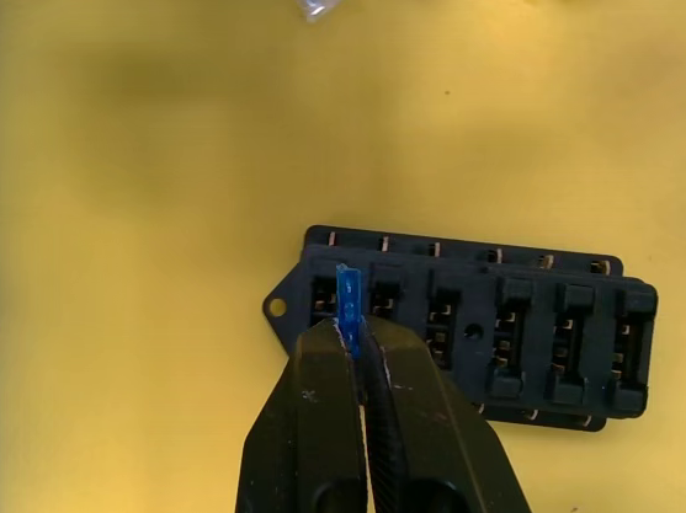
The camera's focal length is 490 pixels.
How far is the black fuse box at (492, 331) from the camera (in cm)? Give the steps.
Physical span: about 9.7 cm
Endpoints: (263, 308), (649, 348)
Apparent span = sqrt((649 - 263)^2 + (348 - 308)^2) = 388 px
Depth = focal length * physical span / apparent span = 490 * 9.7 / 388 = 12.2 cm
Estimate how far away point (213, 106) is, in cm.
14.5
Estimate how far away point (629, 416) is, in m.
0.115
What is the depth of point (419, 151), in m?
0.141
